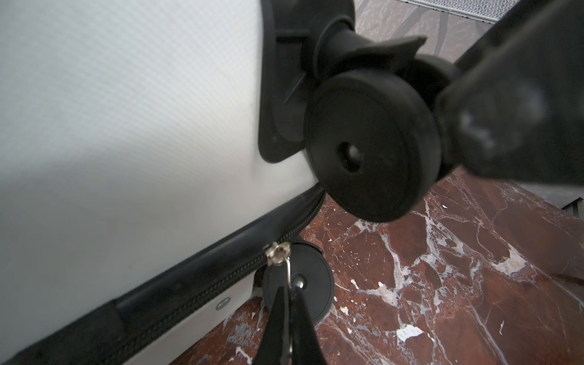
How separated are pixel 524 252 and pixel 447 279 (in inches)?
5.92

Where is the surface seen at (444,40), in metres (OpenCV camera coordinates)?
(0.339, -0.291, 0.453)

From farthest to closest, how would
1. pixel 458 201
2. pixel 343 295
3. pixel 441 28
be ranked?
1. pixel 441 28
2. pixel 458 201
3. pixel 343 295

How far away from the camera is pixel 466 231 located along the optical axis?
29.0 centimetres

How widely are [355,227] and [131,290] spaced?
235mm

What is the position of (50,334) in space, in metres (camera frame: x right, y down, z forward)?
(-0.072, 0.043, 0.061)

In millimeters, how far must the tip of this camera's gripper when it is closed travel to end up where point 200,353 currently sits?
118

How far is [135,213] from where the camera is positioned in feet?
0.206

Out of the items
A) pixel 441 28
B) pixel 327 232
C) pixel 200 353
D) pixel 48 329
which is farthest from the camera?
pixel 441 28

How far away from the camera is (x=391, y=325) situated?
193 millimetres

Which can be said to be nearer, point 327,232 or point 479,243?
point 327,232

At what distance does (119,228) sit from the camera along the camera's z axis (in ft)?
0.203

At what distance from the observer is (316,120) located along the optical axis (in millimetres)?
89

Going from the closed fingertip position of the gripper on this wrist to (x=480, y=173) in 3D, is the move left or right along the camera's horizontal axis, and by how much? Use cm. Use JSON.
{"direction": "right", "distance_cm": 5.4}

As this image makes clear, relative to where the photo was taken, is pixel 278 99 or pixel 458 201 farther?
pixel 458 201

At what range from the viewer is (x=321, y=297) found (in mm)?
154

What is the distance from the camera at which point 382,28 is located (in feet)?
1.733

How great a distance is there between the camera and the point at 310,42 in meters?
0.081

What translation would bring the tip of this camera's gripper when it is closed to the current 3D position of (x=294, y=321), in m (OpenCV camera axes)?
(0.002, -0.005, -0.023)

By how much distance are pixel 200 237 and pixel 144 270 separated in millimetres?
21

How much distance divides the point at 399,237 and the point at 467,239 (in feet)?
0.345

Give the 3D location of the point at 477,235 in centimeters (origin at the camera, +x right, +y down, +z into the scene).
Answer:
(26.3, 7.1, 28.9)

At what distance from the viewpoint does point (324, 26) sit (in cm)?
8.1

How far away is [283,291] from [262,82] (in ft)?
0.257

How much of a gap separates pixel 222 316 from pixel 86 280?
120 millimetres

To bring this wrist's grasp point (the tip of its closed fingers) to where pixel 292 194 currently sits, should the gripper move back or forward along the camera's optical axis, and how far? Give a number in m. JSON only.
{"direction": "forward", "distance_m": 0.025}

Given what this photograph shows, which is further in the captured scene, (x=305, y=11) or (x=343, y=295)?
(x=343, y=295)
